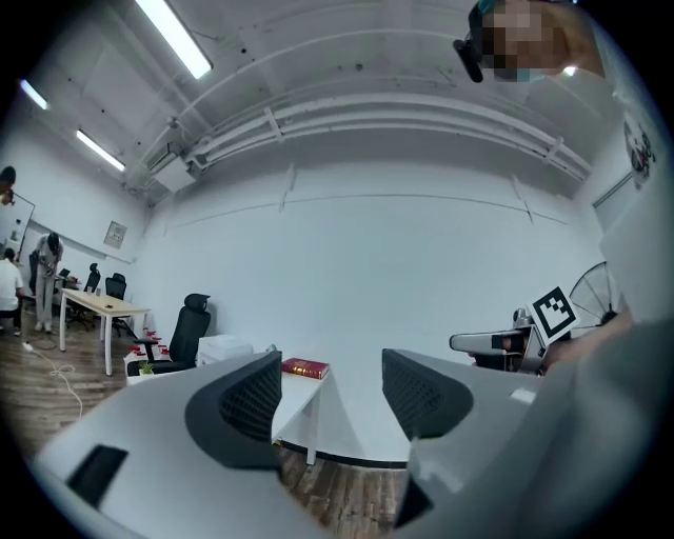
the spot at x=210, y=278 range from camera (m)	1.5
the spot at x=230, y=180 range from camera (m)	2.0
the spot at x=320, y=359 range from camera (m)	1.0
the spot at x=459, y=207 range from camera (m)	1.1
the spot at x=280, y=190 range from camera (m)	1.6
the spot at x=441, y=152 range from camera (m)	1.4
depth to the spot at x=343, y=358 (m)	1.0
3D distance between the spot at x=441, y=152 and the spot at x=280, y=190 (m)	1.9
